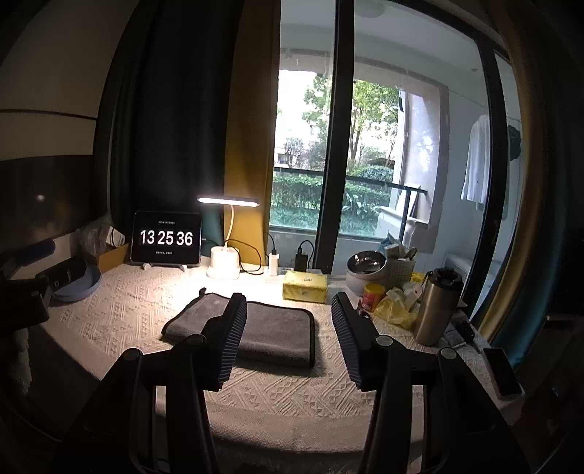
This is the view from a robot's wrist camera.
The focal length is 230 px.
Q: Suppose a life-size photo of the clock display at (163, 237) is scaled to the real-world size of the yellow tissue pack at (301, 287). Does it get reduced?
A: yes
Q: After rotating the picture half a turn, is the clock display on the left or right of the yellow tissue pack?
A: right
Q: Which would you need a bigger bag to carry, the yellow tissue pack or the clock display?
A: the clock display
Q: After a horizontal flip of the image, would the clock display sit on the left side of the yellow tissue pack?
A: no
